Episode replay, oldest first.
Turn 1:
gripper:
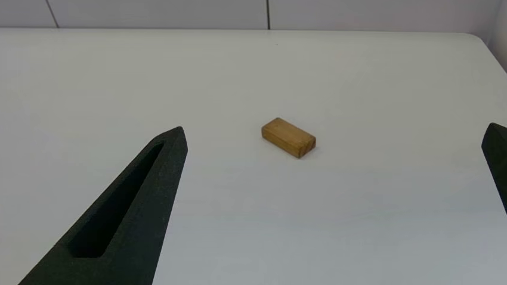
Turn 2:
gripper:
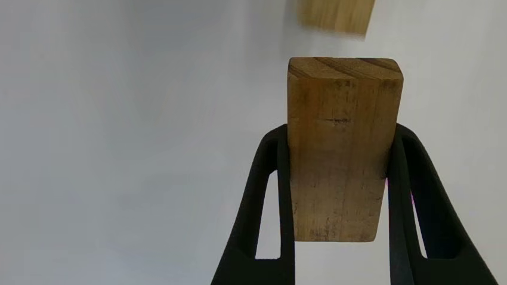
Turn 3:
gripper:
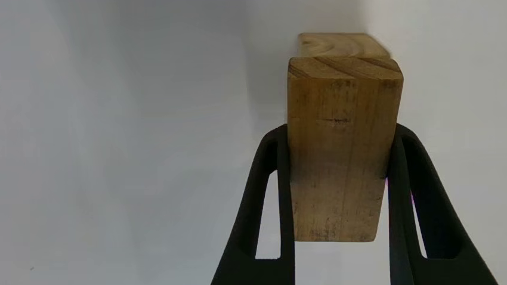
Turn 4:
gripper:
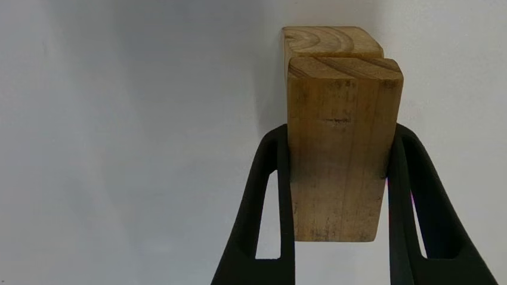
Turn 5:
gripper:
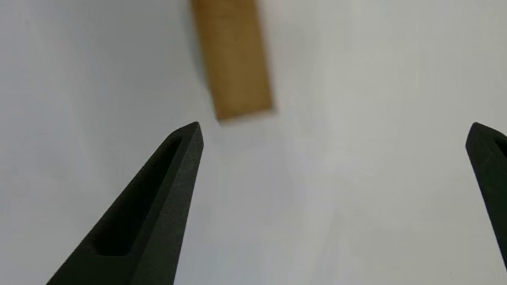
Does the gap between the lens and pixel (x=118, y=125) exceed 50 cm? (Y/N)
N.
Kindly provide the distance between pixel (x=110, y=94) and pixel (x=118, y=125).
Around 2.1 cm.
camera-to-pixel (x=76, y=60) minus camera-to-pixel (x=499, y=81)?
Around -4.0 cm.
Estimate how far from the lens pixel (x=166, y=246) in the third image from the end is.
Around 25.6 cm.
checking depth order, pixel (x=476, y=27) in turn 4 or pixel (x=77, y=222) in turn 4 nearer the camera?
Pixel (x=476, y=27) in turn 4.
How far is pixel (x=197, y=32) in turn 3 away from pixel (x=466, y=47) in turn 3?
Around 14.6 cm.
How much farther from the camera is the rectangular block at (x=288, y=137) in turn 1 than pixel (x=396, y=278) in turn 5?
6.6 cm.
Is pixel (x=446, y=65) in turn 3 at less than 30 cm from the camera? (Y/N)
Y.
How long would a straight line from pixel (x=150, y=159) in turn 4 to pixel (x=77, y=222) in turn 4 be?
Around 6.1 cm.
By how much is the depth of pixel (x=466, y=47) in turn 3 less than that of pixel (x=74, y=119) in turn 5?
5.9 cm.
